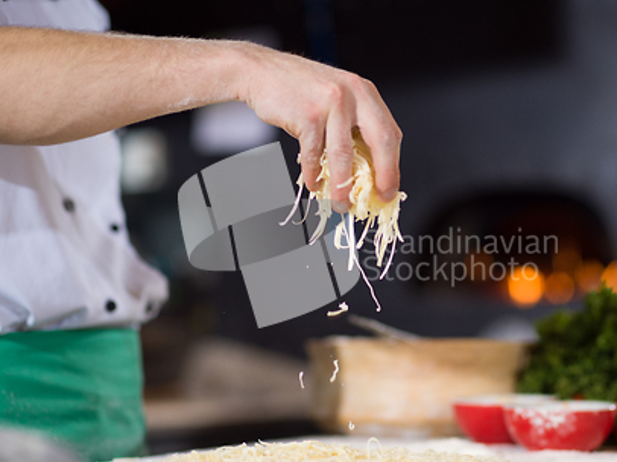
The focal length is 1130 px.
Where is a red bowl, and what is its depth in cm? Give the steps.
Pixel: (561, 424)
Endpoints: (506, 426), (613, 423)
Size in pixels = √((613 − 506)² + (426 − 423)²) = 107 px
Actual size ≈ 10.4 cm
Distance from the camera = focal length × actual size / size in pixels = 1130 × 10.4 / 107 = 109.8 cm
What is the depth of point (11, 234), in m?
1.04
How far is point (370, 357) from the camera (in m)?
1.25
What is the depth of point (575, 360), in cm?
123.0
